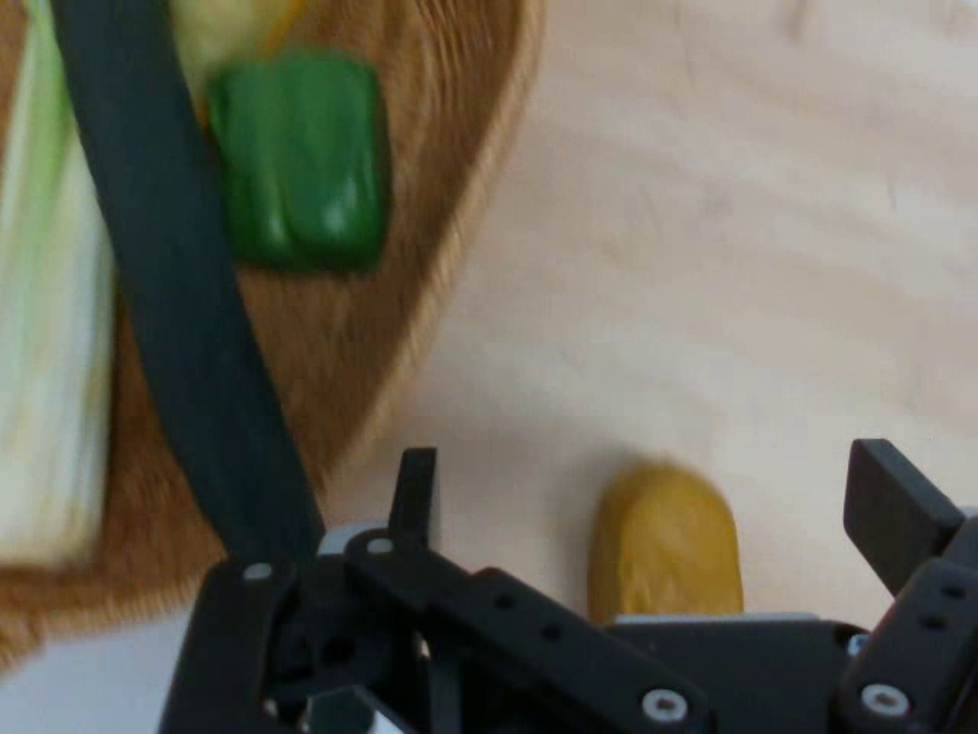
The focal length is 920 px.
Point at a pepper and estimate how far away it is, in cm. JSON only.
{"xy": [300, 159], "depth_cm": 33.8}
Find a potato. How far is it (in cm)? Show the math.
Position in the image: (665, 542)
Opposite edges: (589, 545), (736, 533)
Apparent span = √((736 - 589)² + (545 - 533)²) = 147 px
Actual span ≈ 5.9 cm
Depth = focal length × actual span / apparent span = 920 × 5.9 / 147 = 36.9 cm
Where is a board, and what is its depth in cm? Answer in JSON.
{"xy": [734, 228], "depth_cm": 42.3}
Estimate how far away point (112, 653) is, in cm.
40.0
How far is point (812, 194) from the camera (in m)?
0.426
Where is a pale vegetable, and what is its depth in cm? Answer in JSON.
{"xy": [54, 337], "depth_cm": 33.9}
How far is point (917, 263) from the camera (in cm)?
41.8
